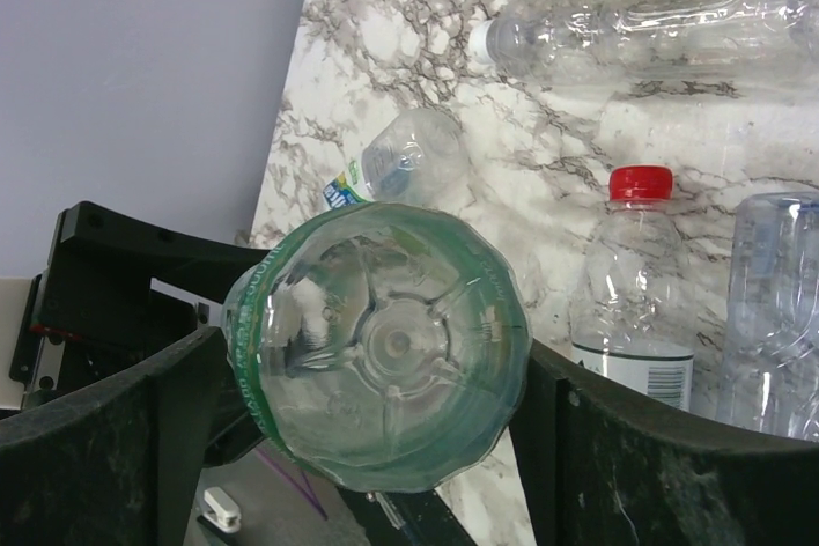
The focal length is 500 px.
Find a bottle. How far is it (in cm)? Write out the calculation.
Location: (633, 296)
Endpoints: (577, 288), (692, 288)
Size in pixels = 692 - 577 = 115 px
Actual size ≈ 7.0 cm
Distance from the camera = focal length * actual size / size in pixels = 500 * 7.0 / 115 = 30.4 cm
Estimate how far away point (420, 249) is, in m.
0.109
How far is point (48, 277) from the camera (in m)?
0.219
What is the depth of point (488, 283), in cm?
10.9
